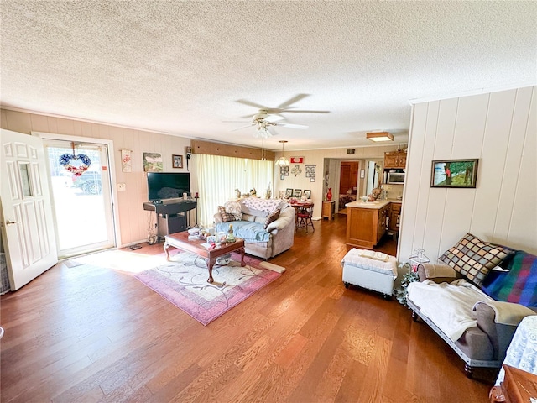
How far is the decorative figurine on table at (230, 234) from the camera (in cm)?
327.0
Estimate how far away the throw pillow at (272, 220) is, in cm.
390.8
